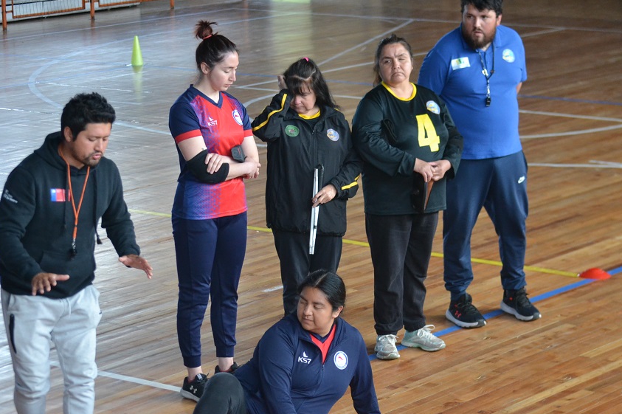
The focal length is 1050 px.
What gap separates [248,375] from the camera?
4.76 m

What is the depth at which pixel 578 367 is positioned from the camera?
594cm

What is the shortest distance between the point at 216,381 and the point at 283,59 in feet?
45.2

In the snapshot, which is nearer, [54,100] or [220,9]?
[54,100]

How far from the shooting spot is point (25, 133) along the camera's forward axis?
12.7 metres

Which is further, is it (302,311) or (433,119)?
(433,119)

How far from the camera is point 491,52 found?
21.0 feet

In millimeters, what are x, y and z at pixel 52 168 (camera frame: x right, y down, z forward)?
(-1079, -160, 4378)

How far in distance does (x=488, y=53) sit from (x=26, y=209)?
10.5ft

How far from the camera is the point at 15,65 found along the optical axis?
58.8 ft

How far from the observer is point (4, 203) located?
431 centimetres

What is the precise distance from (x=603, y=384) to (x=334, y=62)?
12.4 m

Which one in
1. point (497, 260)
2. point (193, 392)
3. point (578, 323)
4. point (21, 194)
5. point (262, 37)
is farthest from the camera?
point (262, 37)

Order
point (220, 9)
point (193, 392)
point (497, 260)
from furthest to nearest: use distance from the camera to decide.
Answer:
point (220, 9)
point (497, 260)
point (193, 392)

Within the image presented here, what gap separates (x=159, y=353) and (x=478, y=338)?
1943 mm

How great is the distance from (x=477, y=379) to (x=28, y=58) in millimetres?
14533

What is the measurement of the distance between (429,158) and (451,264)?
0.98 metres

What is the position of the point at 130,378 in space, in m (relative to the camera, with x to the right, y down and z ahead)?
(-1.02, 0.97, 5.93)

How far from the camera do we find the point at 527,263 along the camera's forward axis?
785 cm

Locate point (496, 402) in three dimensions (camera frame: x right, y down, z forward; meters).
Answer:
(0.97, 1.03, 5.53)

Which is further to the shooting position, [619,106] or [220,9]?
[220,9]

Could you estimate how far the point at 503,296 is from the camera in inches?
275

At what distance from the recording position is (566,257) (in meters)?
7.91
